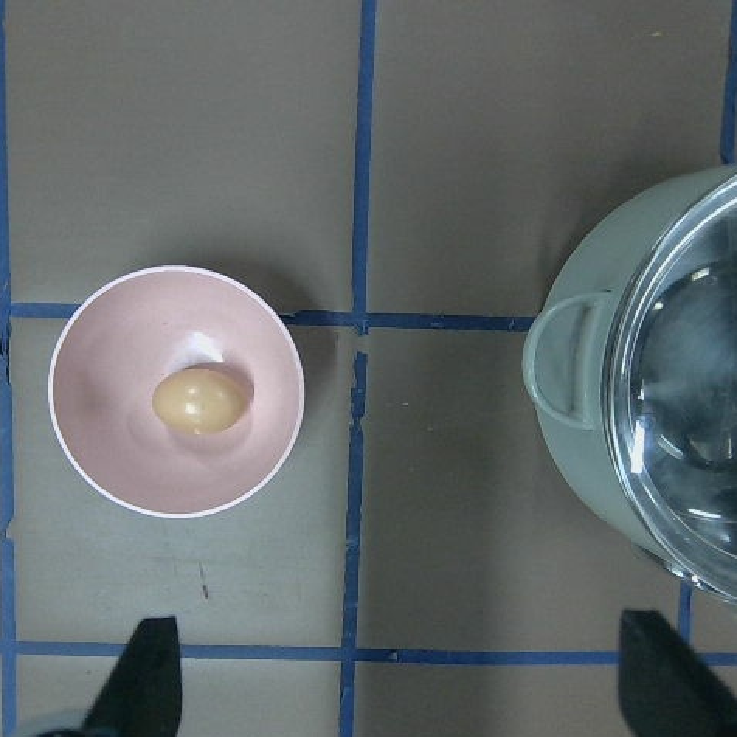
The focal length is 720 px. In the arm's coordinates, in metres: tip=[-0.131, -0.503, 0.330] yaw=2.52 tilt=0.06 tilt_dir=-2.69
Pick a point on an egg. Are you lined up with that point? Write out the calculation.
Egg: at (200, 402)
Going straight down, the gripper lands at: (345, 430)
Error right in the picture ≈ -0.092 m
Error up in the picture ≈ 0.027 m
Picture right, in the arm's axes = (cos(yaw), sin(yaw)) = (cos(2.52), sin(2.52)) = (-0.813, 0.582)
Picture up, in the arm's axes = (-sin(yaw), cos(yaw)) = (-0.582, -0.813)
Move = error right × picture right + error up × picture up = -0.092 × (-0.813, 0.582) + 0.027 × (-0.582, -0.813) = (0.059, -0.075) m
New position = tip + move = (-0.131, -0.503) + (0.059, -0.075) = (-0.072, -0.578) m
Distance to move = √(0.059² + (-0.075)²) = 0.095 m
Lined up (within 0.02 m)? 0.095 ≥ 0.02, so no
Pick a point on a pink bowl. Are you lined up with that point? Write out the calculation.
Pink bowl: at (159, 321)
Going straight down, the gripper lands at: (345, 430)
Error right in the picture ≈ -0.121 m
Error up in the picture ≈ 0.078 m
Picture right, in the arm's axes = (cos(yaw), sin(yaw)) = (cos(2.52), sin(2.52)) = (-0.813, 0.582)
Picture up, in the arm's axes = (-sin(yaw), cos(yaw)) = (-0.582, -0.813)
Move = error right × picture right + error up × picture up = -0.121 × (-0.813, 0.582) + 0.078 × (-0.582, -0.813) = (0.053, -0.134) m
New position = tip + move = (-0.131, -0.503) + (0.053, -0.134) = (-0.078, -0.637) m
Distance to move = √(0.053² + (-0.134)²) = 0.144 m
Lined up (within 0.02 m)? 0.144 ≥ 0.02, so no
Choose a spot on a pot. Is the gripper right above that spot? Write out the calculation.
Pot: at (677, 360)
Going straight down, the gripper lands at: (345, 430)
Error right in the picture ≈ 0.207 m
Error up in the picture ≈ 0.045 m
Picture right, in the arm's axes = (cos(yaw), sin(yaw)) = (cos(2.52), sin(2.52)) = (-0.813, 0.582)
Picture up, in the arm's axes = (-sin(yaw), cos(yaw)) = (-0.582, -0.813)
Move = error right × picture right + error up × picture up = 0.207 × (-0.813, 0.582) + 0.045 × (-0.582, -0.813) = (-0.194, 0.084) m
New position = tip + move = (-0.131, -0.503) + (-0.194, 0.084) = (-0.325, -0.419) m
Distance to move = √((-0.194)² + 0.084²) = 0.211 m
Lined up (within 0.02 m)? 0.211 ≥ 0.02, so no
